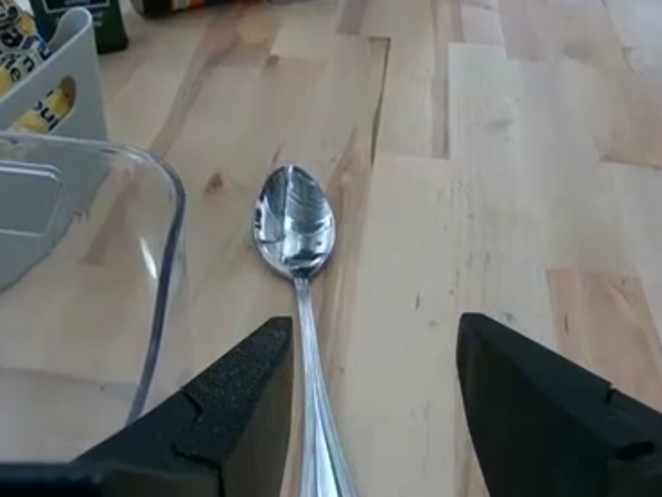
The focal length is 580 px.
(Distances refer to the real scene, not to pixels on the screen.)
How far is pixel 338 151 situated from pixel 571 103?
165 mm

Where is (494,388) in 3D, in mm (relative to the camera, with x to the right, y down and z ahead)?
(25, 21, 88)

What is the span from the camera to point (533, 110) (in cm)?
37.3

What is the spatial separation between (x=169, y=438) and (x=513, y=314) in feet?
0.70

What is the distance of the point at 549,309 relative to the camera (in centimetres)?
25.7

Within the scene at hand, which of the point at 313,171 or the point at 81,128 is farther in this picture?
the point at 313,171

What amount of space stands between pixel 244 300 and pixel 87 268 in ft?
0.26

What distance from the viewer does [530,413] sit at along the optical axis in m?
0.08

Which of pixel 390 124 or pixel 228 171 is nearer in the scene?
pixel 228 171

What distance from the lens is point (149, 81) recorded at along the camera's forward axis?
0.39 m

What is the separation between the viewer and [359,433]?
0.21 meters

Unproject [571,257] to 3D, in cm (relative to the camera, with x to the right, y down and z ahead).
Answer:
(11.5, 0.4, 28.0)

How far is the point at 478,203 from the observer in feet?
1.01

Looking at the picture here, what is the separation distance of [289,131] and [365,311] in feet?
0.47

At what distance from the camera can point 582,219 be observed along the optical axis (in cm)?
29.9

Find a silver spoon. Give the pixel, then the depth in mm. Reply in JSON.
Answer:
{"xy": [296, 250], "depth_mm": 263}

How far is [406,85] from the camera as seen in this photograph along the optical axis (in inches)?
15.46

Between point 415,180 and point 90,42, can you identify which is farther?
point 415,180
